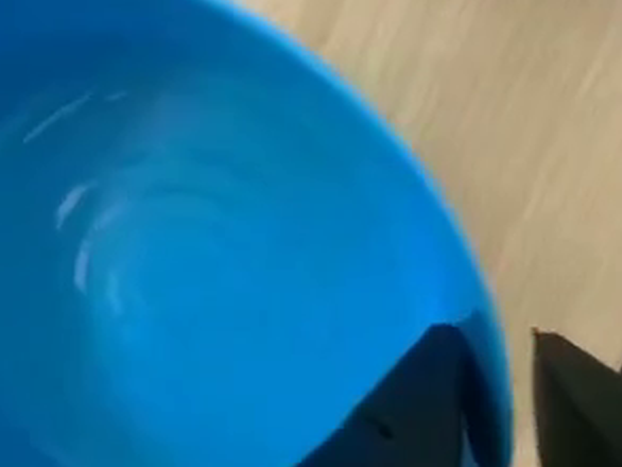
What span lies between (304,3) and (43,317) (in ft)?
0.296

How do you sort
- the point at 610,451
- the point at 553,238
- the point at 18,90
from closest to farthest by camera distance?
1. the point at 610,451
2. the point at 18,90
3. the point at 553,238

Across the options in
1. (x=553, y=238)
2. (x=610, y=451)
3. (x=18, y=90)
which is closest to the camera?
(x=610, y=451)

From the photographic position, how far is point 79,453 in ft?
0.492

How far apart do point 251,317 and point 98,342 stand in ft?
0.105

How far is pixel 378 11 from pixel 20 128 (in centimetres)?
8.4

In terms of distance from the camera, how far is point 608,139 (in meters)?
0.180

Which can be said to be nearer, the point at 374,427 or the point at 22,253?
the point at 374,427

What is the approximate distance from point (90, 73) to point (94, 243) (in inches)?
1.41

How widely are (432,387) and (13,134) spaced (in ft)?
0.314

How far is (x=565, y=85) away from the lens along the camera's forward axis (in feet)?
0.581

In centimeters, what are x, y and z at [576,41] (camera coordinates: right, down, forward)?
(7.1, -5.2, 17.6)

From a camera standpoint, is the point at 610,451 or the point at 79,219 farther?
the point at 79,219

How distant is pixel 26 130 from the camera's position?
0.138m

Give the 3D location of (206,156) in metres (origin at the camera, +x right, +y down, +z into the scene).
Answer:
(-0.020, -0.015, 0.141)

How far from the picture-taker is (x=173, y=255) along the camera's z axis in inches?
5.86

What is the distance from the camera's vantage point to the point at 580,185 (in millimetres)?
181

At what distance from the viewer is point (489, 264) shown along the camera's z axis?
0.182 metres

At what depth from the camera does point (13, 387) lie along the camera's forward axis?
148 mm

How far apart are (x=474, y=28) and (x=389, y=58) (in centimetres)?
2.4

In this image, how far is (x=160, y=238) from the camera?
14.9cm

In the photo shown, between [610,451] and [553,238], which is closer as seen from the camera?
[610,451]

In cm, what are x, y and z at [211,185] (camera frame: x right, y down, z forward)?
(-1.9, -0.9, 14.3)
